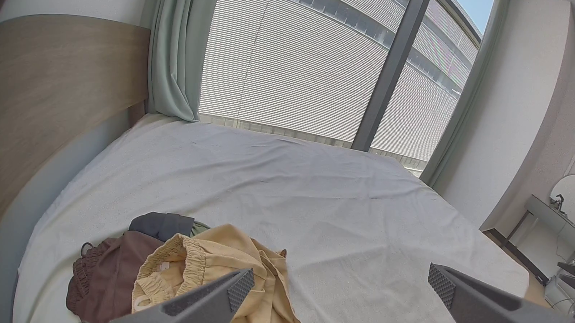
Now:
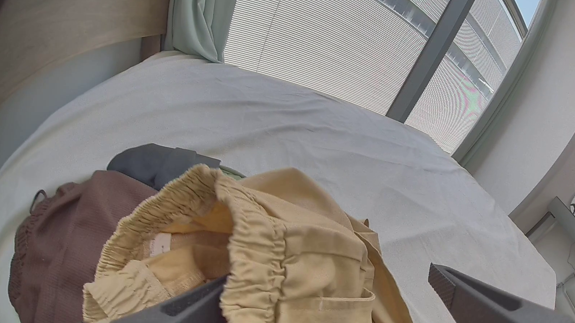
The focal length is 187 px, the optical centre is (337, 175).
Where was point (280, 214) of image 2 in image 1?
[209, 250]
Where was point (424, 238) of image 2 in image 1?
[344, 260]
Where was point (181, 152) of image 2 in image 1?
[170, 215]
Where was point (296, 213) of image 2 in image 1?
[218, 250]
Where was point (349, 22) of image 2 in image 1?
[304, 71]
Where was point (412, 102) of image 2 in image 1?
[372, 131]
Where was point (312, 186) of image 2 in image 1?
[238, 233]
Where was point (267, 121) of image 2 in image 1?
[230, 179]
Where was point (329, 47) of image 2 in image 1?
[289, 95]
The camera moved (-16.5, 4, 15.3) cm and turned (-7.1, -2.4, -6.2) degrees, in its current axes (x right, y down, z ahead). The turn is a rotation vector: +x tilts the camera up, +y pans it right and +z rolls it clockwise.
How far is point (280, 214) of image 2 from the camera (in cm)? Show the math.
Same point in image 1: (209, 250)
Lens distortion: too large to triangulate
Estimated depth: about 11.4 cm
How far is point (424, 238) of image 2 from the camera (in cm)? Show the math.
Same point in image 1: (344, 260)
Lens distortion: too large to triangulate
Estimated depth: about 36.6 cm
